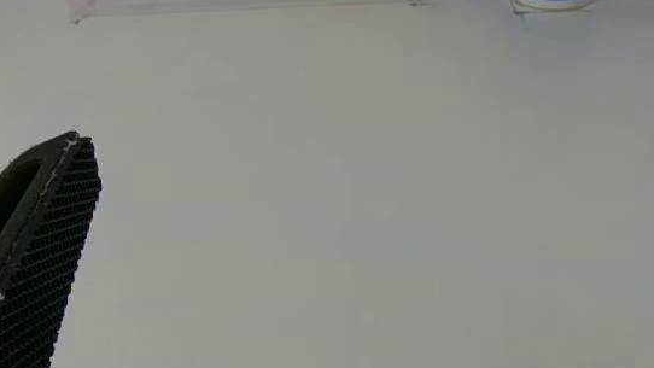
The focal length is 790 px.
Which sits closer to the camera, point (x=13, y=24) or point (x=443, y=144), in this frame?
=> point (x=443, y=144)
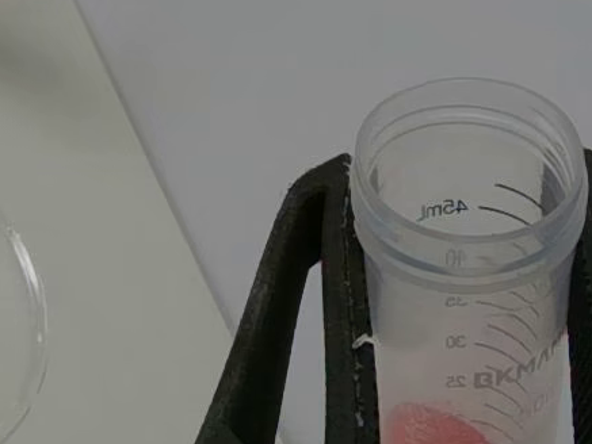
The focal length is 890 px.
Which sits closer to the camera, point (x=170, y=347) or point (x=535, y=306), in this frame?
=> point (x=535, y=306)
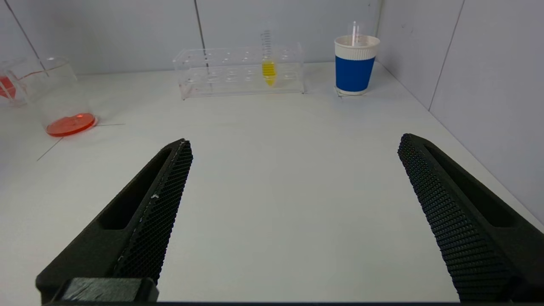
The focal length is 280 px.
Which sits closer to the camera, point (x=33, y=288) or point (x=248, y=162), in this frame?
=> point (x=33, y=288)
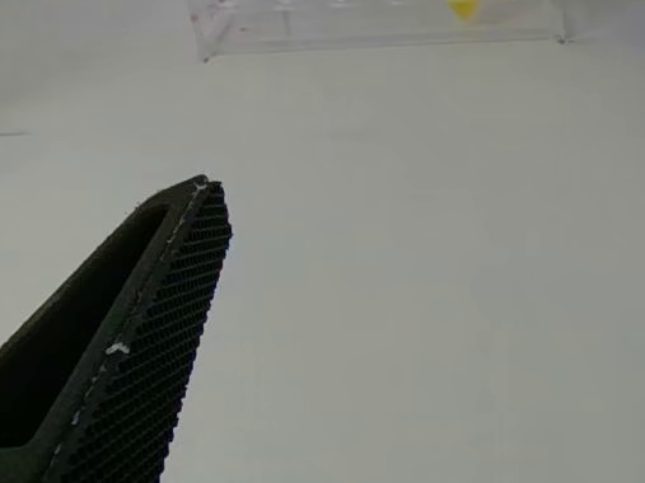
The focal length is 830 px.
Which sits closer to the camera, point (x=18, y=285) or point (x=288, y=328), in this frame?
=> point (x=288, y=328)
